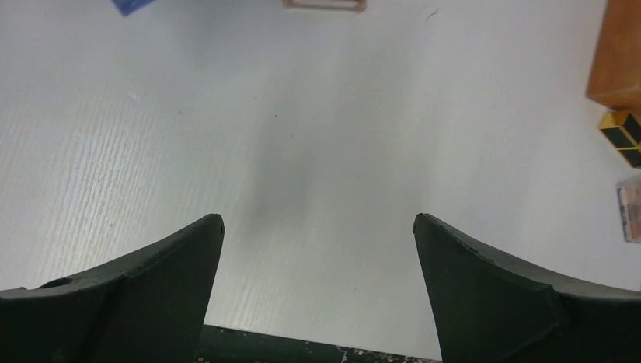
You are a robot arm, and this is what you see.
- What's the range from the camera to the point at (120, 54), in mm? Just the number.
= 233
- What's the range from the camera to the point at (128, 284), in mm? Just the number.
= 77
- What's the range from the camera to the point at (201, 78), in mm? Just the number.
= 248
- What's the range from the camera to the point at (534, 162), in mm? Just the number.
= 336
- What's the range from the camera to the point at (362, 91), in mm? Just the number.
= 282
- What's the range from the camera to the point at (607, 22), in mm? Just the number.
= 349
